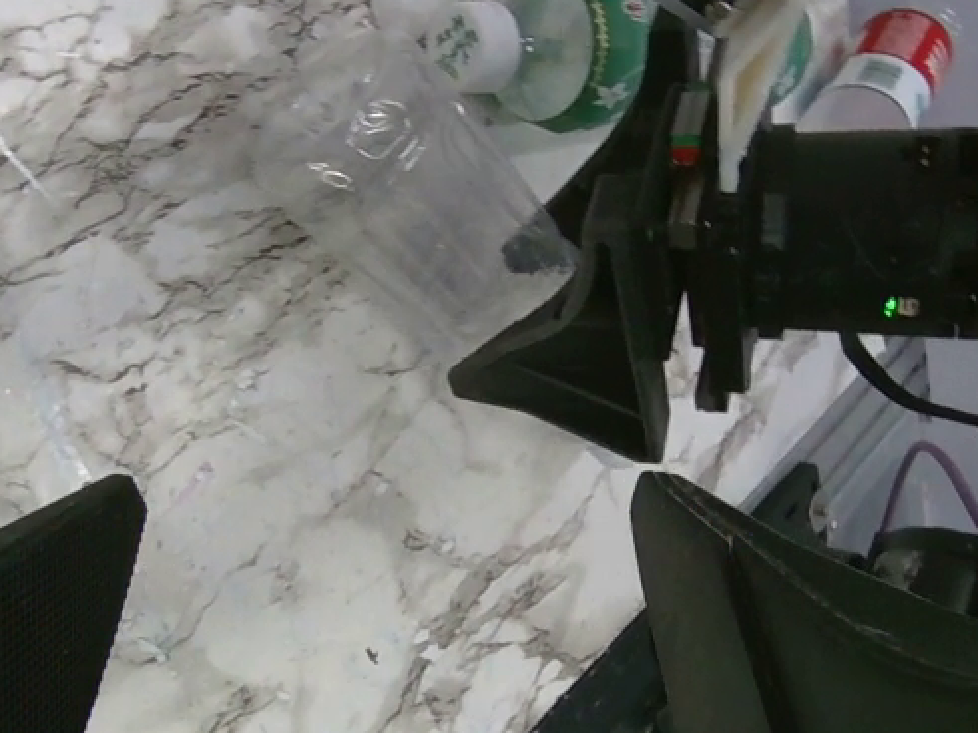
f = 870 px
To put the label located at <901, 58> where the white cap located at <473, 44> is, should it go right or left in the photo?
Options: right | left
left
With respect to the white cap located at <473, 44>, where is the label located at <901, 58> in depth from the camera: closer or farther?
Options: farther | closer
farther
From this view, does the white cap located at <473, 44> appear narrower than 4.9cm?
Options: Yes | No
Yes
